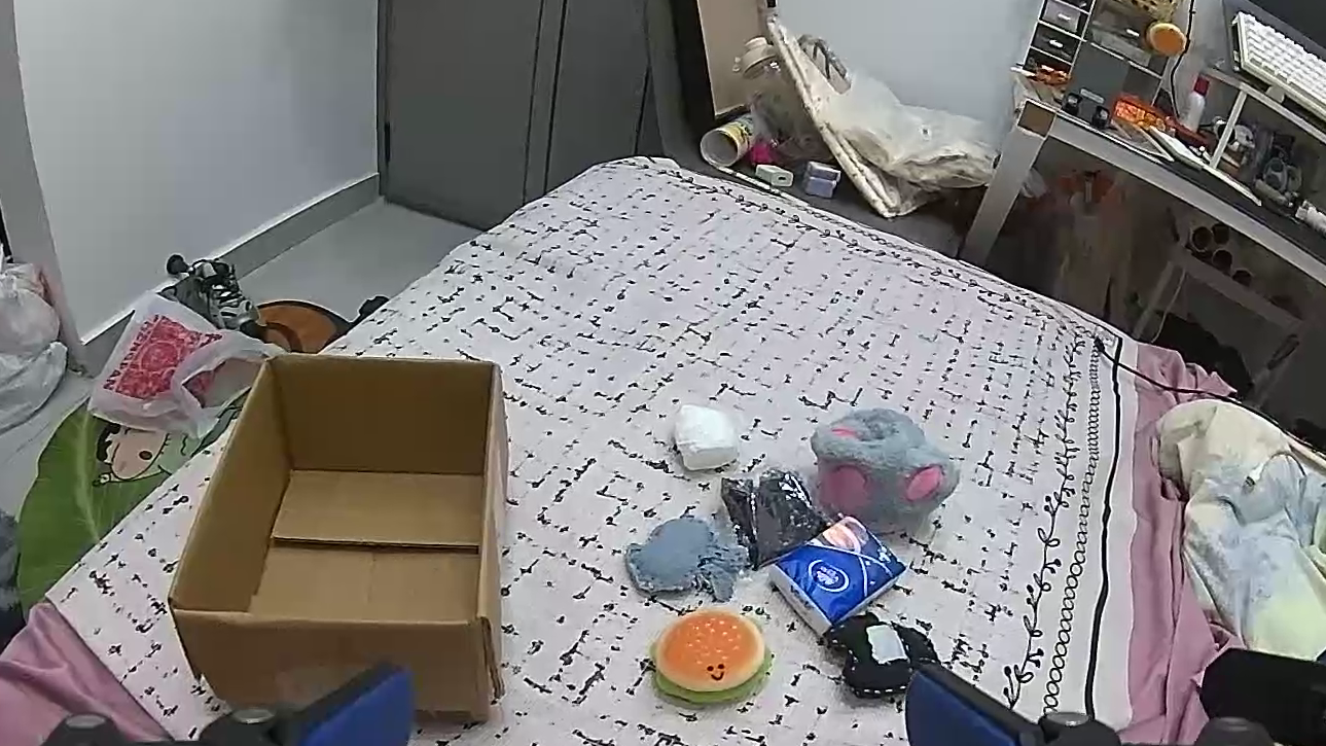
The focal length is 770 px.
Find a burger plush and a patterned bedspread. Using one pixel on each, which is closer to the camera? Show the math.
Burger plush: pixel (712, 654), depth: about 39.0 cm
Patterned bedspread: pixel (649, 287), depth: about 69.3 cm
Depths: 39.0 < 69.3
Closer: burger plush
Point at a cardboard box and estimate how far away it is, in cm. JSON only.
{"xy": [341, 547], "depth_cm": 44.3}
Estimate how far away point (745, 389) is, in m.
0.603
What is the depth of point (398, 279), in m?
1.530
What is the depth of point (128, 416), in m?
1.039
